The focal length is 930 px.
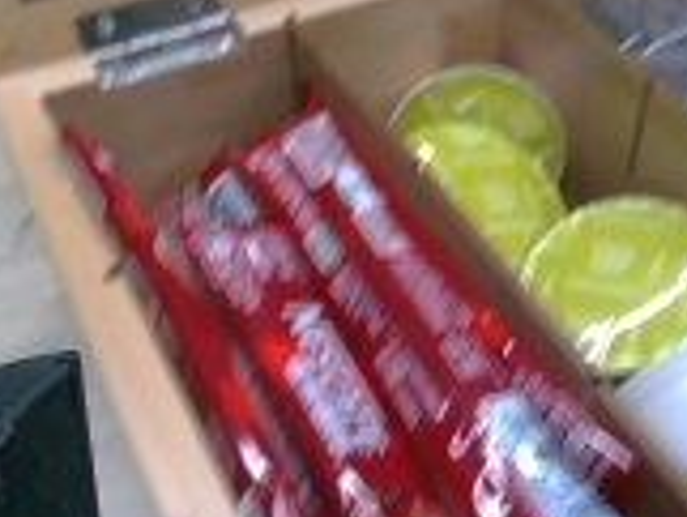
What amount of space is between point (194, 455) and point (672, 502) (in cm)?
8.5

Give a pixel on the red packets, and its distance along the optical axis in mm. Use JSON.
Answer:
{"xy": [411, 467], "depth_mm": 171}

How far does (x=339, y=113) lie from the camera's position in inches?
9.59

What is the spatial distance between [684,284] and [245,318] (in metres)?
0.106

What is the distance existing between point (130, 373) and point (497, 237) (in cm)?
10.8

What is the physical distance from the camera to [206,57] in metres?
0.258

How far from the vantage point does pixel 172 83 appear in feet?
0.844

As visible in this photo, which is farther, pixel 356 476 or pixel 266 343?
pixel 266 343

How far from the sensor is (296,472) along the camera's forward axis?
0.169 meters

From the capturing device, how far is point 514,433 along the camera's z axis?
16.7cm

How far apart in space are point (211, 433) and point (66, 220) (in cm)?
6.6

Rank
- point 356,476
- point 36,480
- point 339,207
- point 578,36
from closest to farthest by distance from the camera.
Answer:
point 36,480 → point 356,476 → point 339,207 → point 578,36

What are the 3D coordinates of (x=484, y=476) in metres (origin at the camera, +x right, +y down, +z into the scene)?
(0.025, 0.039, 0.161)

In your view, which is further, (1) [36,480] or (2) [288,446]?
(2) [288,446]

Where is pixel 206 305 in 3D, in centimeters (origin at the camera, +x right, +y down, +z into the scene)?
(-2.8, 1.0, 19.7)

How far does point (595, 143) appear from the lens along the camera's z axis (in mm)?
262

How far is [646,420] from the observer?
196 mm

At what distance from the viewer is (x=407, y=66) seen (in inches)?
11.23
